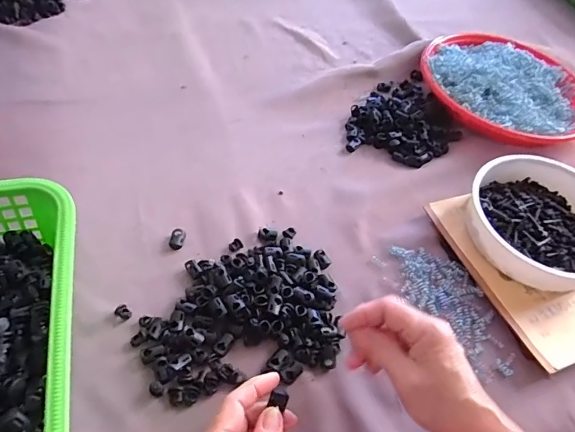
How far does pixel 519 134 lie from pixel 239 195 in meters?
0.369

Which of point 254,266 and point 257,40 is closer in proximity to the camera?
point 254,266

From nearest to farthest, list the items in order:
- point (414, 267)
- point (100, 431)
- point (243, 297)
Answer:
point (100, 431) → point (243, 297) → point (414, 267)

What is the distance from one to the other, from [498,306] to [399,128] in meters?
0.257

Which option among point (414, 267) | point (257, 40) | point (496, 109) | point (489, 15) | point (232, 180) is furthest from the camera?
point (489, 15)

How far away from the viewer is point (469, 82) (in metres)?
0.600

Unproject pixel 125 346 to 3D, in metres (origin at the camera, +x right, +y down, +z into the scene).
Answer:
(-0.139, 0.111, 0.365)

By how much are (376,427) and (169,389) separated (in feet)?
0.573

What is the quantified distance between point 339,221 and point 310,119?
0.583 feet

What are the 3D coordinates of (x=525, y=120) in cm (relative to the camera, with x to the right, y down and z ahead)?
(32.0, -12.9, 57.1)

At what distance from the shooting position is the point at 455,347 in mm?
293

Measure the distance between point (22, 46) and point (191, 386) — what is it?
0.545m

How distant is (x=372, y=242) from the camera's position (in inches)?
18.60

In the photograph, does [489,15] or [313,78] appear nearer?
[313,78]

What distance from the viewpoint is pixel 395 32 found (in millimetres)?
742

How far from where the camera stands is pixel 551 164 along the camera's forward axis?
50.1cm

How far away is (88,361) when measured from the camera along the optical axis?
35.5cm

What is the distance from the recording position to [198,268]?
16.31 inches

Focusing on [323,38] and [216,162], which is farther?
[323,38]

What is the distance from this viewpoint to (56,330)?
29.0 cm

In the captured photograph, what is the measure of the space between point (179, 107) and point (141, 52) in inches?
5.10

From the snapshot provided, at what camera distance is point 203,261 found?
1.393 feet

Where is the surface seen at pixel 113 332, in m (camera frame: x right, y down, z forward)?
(-0.152, 0.102, 0.371)
